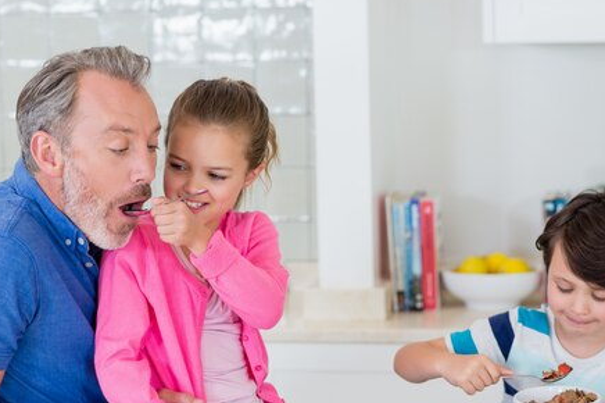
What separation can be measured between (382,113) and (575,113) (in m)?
0.60

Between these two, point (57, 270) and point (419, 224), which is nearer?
point (57, 270)

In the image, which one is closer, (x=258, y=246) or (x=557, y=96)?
(x=258, y=246)

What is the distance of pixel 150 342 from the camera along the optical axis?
79.2 inches

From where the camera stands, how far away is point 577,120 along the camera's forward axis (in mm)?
3623

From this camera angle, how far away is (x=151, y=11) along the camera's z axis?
148 inches

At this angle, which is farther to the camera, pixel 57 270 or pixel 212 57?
pixel 212 57

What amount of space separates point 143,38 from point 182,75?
0.55 feet

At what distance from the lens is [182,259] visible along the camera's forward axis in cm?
208

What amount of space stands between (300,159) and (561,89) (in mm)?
806

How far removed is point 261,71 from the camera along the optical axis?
373 cm

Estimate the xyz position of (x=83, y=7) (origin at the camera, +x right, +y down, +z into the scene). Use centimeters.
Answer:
(-68, -60, 380)

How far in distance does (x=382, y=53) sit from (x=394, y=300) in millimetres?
701

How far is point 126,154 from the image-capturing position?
1980 mm

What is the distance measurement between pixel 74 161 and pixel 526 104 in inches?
77.5

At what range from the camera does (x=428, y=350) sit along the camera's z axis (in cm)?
211

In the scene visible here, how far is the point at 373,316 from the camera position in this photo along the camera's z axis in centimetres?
328

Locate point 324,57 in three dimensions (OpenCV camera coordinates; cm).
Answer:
(6, -38, 327)

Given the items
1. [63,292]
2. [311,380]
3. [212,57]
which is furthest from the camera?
[212,57]

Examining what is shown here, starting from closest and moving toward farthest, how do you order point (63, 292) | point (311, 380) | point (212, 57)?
point (63, 292), point (311, 380), point (212, 57)

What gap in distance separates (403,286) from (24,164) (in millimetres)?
1555

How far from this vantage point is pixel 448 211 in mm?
3711

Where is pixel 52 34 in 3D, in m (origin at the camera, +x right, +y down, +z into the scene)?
(-0.78, -0.52, 3.82)
